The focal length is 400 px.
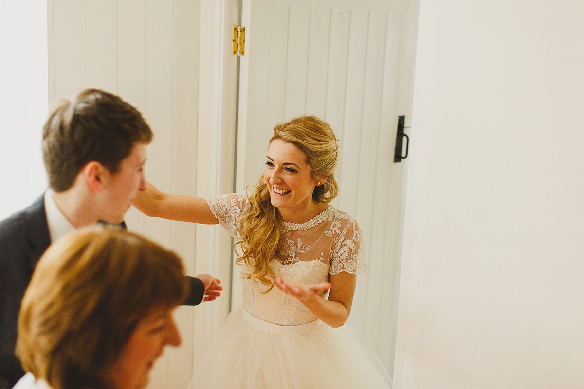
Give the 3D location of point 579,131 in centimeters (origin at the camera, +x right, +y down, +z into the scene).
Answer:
(74, -16, 103)

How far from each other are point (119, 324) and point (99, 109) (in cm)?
45

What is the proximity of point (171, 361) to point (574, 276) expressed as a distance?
1.85 meters

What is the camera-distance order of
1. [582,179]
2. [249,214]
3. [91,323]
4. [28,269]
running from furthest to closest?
1. [249,214]
2. [582,179]
3. [28,269]
4. [91,323]

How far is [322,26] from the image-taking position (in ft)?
6.94

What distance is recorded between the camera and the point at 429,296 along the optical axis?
1.34 m

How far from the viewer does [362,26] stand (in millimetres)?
2143

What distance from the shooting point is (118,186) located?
0.87 meters

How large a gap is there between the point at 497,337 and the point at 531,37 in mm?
869

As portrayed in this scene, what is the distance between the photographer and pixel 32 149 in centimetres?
169

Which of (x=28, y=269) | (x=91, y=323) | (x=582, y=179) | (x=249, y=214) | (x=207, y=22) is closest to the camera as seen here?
(x=91, y=323)

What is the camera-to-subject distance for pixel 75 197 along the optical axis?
0.86 m

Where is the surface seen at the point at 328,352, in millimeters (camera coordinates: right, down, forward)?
(147, 641, 1622)

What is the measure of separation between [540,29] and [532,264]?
25.3 inches

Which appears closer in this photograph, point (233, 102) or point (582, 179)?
point (582, 179)

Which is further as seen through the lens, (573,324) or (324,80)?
(324,80)

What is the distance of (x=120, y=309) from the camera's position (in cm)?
58

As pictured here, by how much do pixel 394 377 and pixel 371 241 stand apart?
0.97m

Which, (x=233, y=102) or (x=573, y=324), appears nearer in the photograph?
(x=573, y=324)

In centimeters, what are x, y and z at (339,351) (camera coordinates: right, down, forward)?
(20, 65, 165)

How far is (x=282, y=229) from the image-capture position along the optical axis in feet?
5.35

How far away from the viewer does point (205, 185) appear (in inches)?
80.3

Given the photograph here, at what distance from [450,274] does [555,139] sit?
50 centimetres
